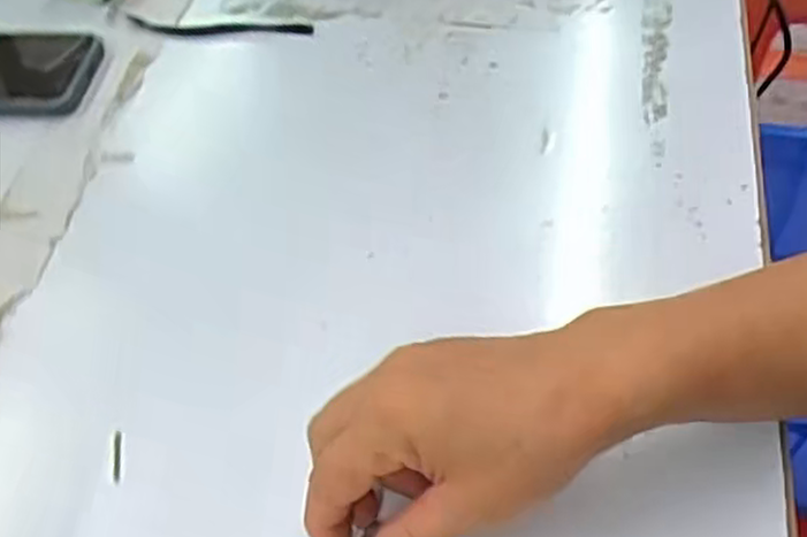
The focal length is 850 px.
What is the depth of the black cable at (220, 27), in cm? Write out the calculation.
Endpoints: (131, 24), (313, 34)
Real size ≈ 11.8 cm
Size in pixels = sqrt((313 - 131)^2 + (34 - 24)^2) = 182 px
Distance from the camera = focal length * real size / size in pixels = 850 * 11.8 / 182 = 55.1 cm
